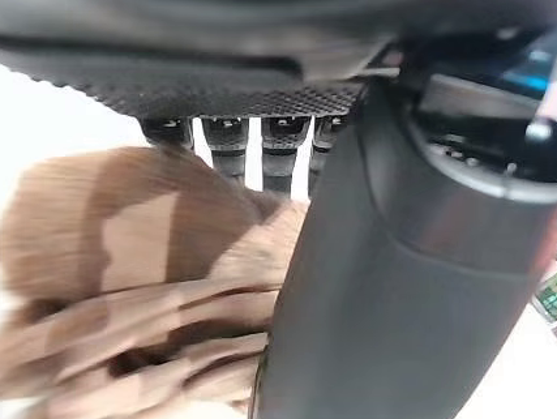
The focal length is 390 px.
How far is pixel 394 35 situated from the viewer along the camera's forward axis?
5.7cm

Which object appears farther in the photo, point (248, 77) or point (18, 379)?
point (18, 379)

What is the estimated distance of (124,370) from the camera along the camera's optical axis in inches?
4.29

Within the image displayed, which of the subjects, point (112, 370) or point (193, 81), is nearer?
point (193, 81)

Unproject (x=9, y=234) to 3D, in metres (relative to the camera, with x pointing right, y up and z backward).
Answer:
(-0.071, -0.007, -0.099)

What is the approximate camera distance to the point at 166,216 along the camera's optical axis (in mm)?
108

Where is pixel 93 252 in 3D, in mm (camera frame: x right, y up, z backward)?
(-51, -12, -104)

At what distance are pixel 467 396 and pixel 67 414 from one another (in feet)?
0.328

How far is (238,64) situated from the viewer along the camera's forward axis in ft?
0.205

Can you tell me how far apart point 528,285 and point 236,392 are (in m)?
0.082

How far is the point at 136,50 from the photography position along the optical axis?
5.7 centimetres

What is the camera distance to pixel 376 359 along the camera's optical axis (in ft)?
0.242

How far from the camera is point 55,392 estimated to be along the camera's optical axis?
10.4 cm

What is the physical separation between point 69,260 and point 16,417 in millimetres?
63

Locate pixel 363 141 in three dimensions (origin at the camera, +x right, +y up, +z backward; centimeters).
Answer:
(1.4, 1.1, -6.6)

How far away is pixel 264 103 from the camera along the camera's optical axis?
8.6cm

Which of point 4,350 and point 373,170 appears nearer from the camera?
point 373,170

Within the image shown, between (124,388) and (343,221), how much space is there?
83 mm

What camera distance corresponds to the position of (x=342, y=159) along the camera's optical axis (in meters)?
0.070

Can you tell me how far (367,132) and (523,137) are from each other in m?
0.022

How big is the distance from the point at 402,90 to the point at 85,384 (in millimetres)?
108
